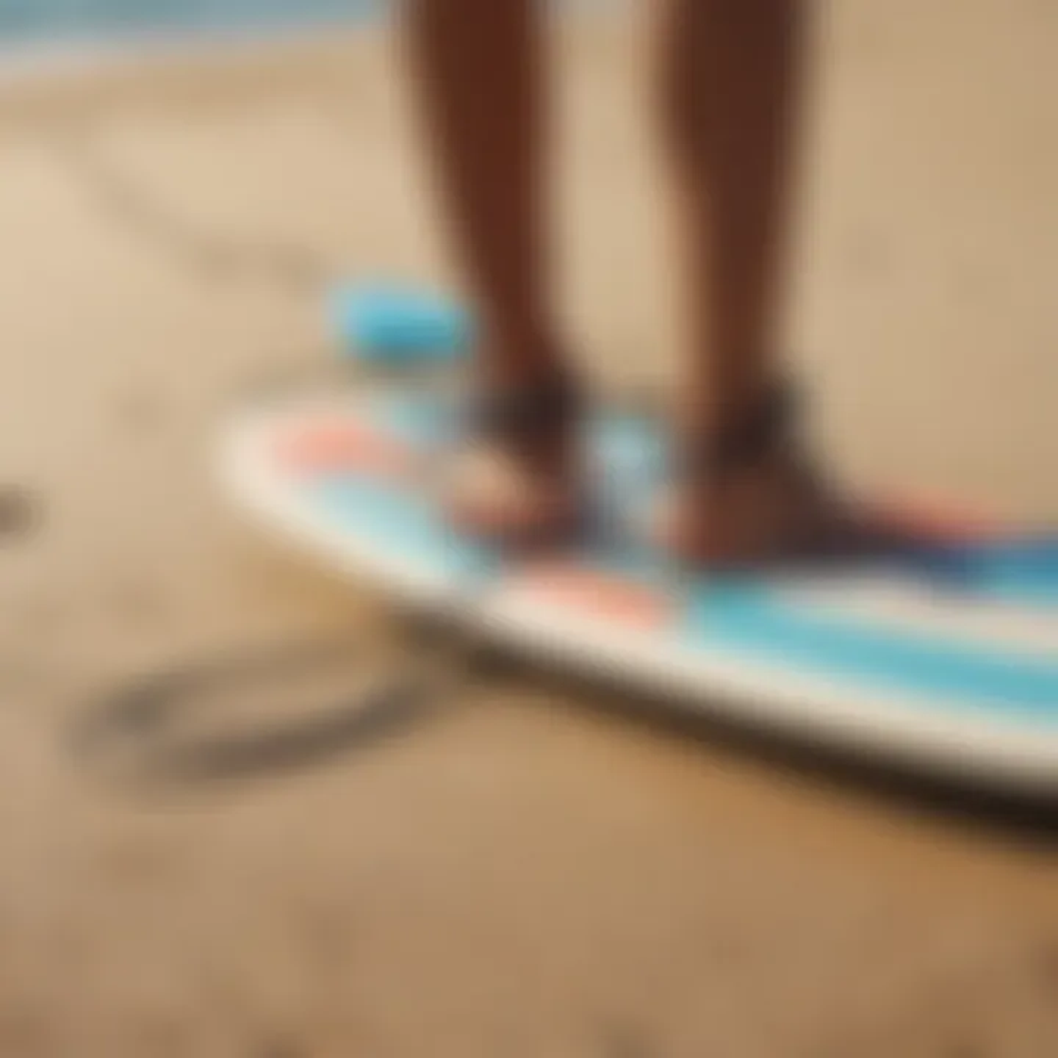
Operator: Using depth, how far is the blue object on sand located at (398, 326) from the ankle strap located at (745, 435)?
Robot: Around 0.91 m
Operator: is the ankle strap located at (745, 435) thinner than 0.1 m across
(yes/no)
Robot: Yes
